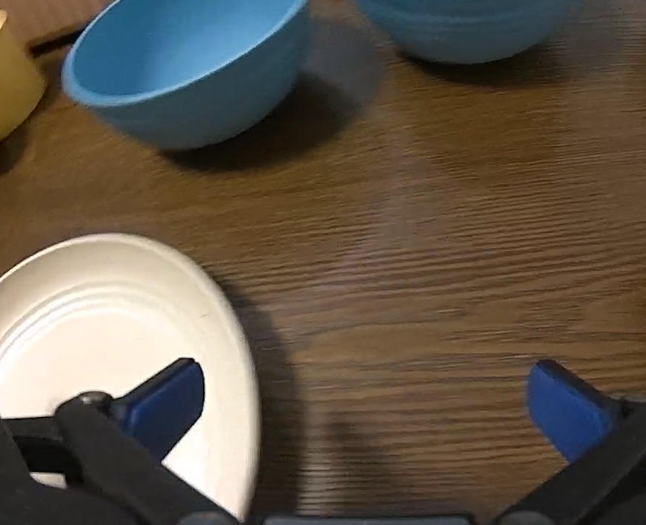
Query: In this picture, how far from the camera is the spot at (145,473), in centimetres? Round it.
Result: 7 cm
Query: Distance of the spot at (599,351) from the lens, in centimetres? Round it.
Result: 20 cm
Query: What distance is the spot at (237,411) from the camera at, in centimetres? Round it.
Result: 20 cm
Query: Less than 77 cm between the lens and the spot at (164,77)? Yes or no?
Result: yes
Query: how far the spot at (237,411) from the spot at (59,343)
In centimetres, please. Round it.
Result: 12 cm
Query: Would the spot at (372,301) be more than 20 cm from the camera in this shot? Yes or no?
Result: yes
